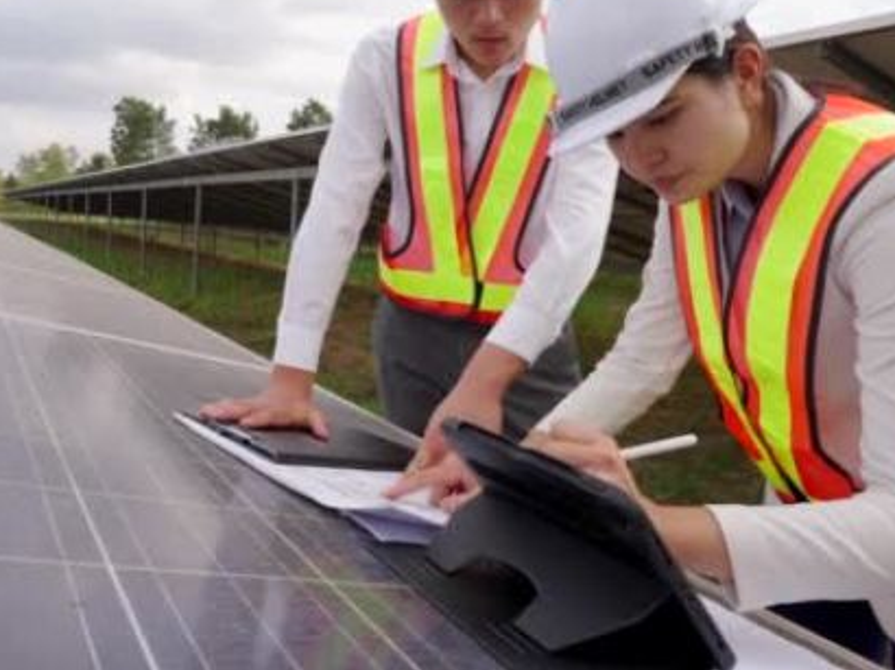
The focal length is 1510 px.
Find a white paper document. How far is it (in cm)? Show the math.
Position in the image: (343, 492)
Edges: (177, 417), (437, 529)
Size in pixels = sqrt((437 - 177)**2 + (529 - 417)**2) = 283 px
Physical size ~ 31.9 cm
Distance = focal length * physical size / size in pixels = 1510 * 31.9 / 283 = 170.2 cm
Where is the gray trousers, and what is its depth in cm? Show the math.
Position in the image: (444, 359)
Edges: (374, 352), (575, 387)
Size in pixels = sqrt((575 - 374)**2 + (387 - 352)**2) = 204 px
Physical size ~ 34.5 cm
Distance = focal length * physical size / size in pixels = 1510 * 34.5 / 204 = 255.4 cm
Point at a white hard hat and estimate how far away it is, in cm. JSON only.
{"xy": [634, 29], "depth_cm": 155.3}
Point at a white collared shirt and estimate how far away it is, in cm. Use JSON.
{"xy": [878, 407], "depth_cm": 148.7}
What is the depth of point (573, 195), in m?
2.30
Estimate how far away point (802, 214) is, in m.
1.60
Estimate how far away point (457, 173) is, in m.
2.40
